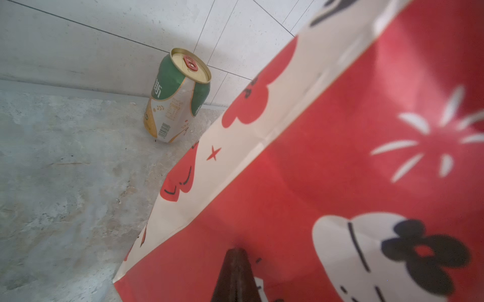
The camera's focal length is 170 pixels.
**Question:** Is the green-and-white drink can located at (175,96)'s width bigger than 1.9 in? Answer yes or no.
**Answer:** Yes.

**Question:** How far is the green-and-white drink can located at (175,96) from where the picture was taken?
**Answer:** About 20.4 cm.

